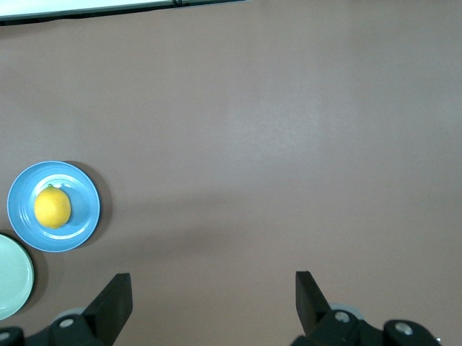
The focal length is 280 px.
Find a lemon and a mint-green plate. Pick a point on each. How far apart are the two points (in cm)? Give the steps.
Lemon: pixel (52, 205), depth ≈ 55.6 cm
Mint-green plate: pixel (16, 269), depth ≈ 60.7 cm
Offset across the image ≈ 18.4 cm
Depth offset = 60.7 - 55.6 = 5.1 cm
Straight-line distance = √(offset across the image² + depth offset²) = √(18.4² + 5.1²) = 19.1 cm
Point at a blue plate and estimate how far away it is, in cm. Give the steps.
Pixel: (63, 176)
Opposite edges: (7, 206), (99, 206)
Apparent size = 99 - 7 = 92 px
True size ≈ 19.4 cm
Distance = focal length · true size / apparent size = 280 · 19.4 / 92 = 59.0 cm
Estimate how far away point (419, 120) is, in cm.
60.9
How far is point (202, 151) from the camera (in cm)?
61.3
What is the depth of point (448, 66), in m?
0.603
